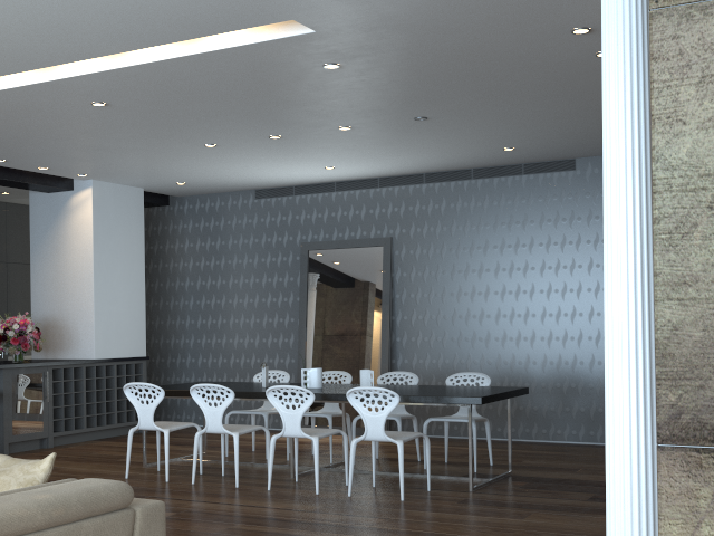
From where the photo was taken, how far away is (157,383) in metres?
13.0

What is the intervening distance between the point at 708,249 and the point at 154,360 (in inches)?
446

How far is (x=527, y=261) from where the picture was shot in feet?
35.5

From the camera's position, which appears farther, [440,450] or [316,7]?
[440,450]

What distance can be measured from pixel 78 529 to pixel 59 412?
7.60 meters

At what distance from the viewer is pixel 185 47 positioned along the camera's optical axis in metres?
6.25

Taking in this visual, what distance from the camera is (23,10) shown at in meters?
5.27

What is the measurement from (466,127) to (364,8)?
11.6ft

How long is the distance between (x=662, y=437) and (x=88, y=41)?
459cm

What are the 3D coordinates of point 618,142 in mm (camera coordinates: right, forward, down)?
(818, 3187, -391)

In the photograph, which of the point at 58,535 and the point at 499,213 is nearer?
the point at 58,535

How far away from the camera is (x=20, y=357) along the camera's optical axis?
1054cm

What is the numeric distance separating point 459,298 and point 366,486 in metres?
3.75

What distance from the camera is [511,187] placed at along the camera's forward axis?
10925 millimetres

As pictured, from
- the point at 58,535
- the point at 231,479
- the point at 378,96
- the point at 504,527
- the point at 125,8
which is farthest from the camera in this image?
the point at 231,479

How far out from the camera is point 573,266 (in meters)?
10.6

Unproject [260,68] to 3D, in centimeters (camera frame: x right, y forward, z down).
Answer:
(-64, 662, -132)

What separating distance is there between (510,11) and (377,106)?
2.39m

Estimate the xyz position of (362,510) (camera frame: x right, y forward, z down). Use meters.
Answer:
(0.04, 6.78, 1.68)

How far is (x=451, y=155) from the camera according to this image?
1027 centimetres

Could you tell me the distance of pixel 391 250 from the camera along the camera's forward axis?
11.5 metres

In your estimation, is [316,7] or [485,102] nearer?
[316,7]

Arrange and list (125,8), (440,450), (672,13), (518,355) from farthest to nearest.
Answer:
(518,355)
(440,450)
(125,8)
(672,13)
